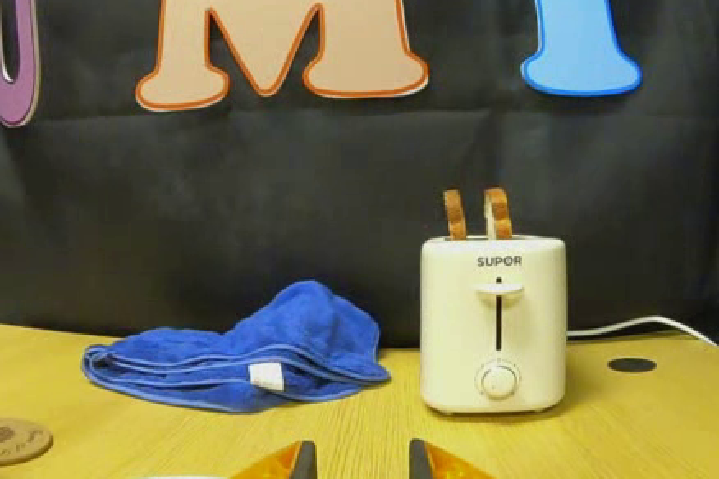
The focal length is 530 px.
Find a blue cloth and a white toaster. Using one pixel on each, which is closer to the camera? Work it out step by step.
Blue cloth: pixel (174, 366), depth ≈ 53.0 cm
White toaster: pixel (488, 276), depth ≈ 44.1 cm
Depths: 44.1 < 53.0
Closer to the camera: white toaster
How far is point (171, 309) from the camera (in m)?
0.719
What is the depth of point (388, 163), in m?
0.676
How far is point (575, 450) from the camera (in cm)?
35.1
